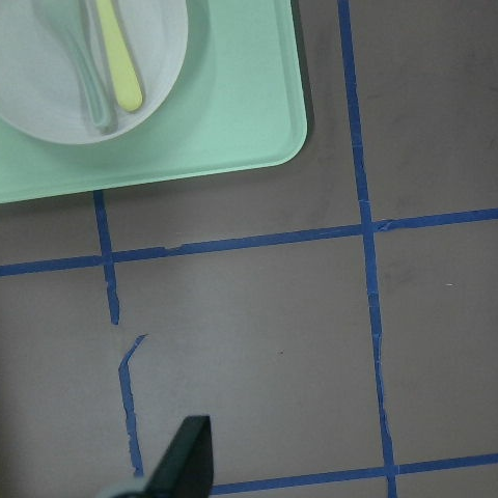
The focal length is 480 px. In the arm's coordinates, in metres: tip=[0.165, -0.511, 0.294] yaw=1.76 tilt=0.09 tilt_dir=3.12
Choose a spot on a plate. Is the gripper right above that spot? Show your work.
Plate: pixel (32, 83)
Spot straight below the gripper: (330, 305)
Error right in the image ≈ -0.259 m
Error up in the image ≈ 0.207 m
Image right, in the arm's axes = (cos(yaw), sin(yaw)) = (cos(1.76), sin(1.76)) = (-0.188, 0.982)
Image up, in the arm's axes = (-sin(yaw), cos(yaw)) = (-0.982, -0.188)
Move = error right × image right + error up × image up = -0.259 × (-0.188, 0.982) + 0.207 × (-0.982, -0.188) = (-0.155, -0.293) m
New position = tip + move = (0.165, -0.511) + (-0.155, -0.293) = (0.010, -0.804) m
Length of the move = √((-0.155)² + (-0.293)²) = 0.331 m
Lined up (within 0.02 m)? 0.331 ≥ 0.02, so no
